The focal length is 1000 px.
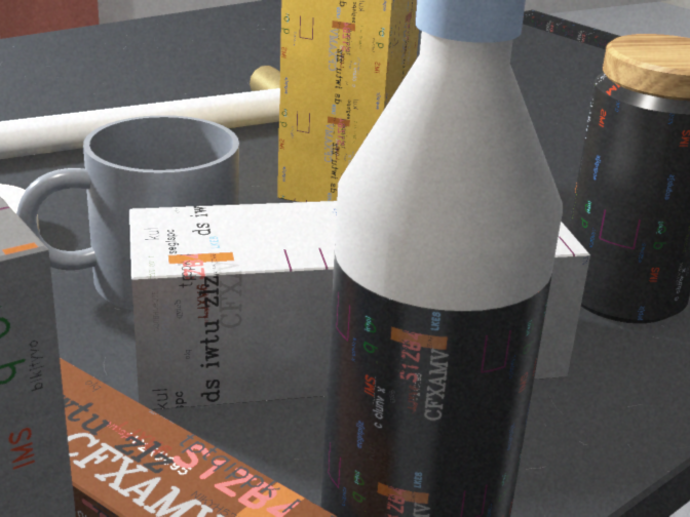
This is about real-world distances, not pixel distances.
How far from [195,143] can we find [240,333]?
0.15m

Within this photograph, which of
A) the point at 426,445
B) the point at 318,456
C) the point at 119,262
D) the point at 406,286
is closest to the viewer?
the point at 406,286

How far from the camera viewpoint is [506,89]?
281mm

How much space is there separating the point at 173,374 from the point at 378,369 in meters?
0.16

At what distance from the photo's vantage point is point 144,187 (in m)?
0.48

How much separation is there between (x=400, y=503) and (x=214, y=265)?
0.15 metres

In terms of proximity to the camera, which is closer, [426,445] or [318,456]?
[426,445]

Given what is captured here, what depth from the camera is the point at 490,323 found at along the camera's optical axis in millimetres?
292

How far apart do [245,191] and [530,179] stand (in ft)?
1.28

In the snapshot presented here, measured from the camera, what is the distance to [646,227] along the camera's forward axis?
1.641ft

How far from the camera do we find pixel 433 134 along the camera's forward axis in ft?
0.91

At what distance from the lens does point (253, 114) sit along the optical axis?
0.74m

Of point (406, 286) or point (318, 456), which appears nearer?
point (406, 286)

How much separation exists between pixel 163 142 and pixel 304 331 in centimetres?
16.9

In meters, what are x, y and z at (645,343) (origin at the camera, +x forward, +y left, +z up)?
(0.517, -0.156, -0.044)

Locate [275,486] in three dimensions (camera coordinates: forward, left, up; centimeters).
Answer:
(34.9, 2.4, -8.0)

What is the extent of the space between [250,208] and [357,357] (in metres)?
0.18

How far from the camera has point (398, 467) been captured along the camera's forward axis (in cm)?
31.7

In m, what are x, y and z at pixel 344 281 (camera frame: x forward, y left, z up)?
(0.306, 0.000, -0.007)

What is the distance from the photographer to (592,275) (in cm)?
52.5

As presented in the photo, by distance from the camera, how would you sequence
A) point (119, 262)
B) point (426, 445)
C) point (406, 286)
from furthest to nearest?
point (119, 262) → point (426, 445) → point (406, 286)

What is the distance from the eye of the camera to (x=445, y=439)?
0.31 meters
